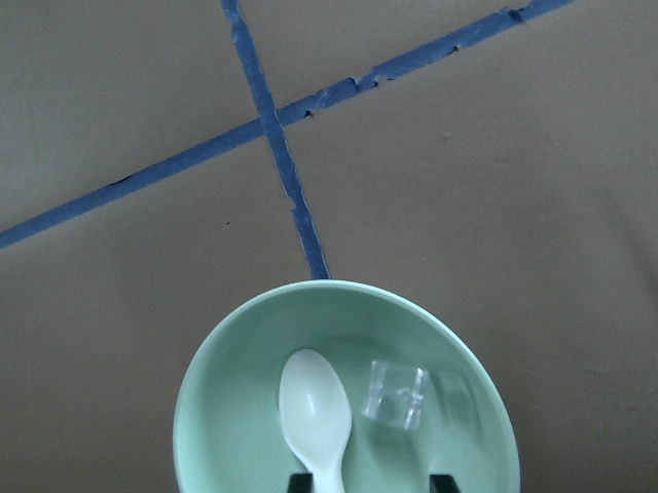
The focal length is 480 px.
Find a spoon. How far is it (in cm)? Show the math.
Pixel: (314, 412)
Edge pixels: (281, 421), (352, 421)
Size in the image = 352 − 281 = 71 px
True size ≈ 3.5 cm
Depth = focal length × true size / size in the image = 480 × 3.5 / 71 = 23.7 cm
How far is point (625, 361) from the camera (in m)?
0.21
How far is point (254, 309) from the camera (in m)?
0.19
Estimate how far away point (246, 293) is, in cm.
25.2
